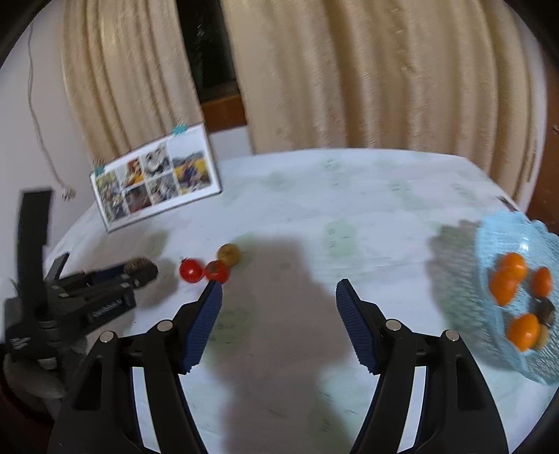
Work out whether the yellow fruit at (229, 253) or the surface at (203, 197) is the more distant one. The surface at (203, 197).
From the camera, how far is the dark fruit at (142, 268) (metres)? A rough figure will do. 0.18 metres.
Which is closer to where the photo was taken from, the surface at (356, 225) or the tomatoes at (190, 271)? The tomatoes at (190, 271).
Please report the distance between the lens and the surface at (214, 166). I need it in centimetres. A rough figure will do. 39 centimetres.
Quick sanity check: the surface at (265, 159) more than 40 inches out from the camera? Nope.
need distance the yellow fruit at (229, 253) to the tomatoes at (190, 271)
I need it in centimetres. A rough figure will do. 5 centimetres.
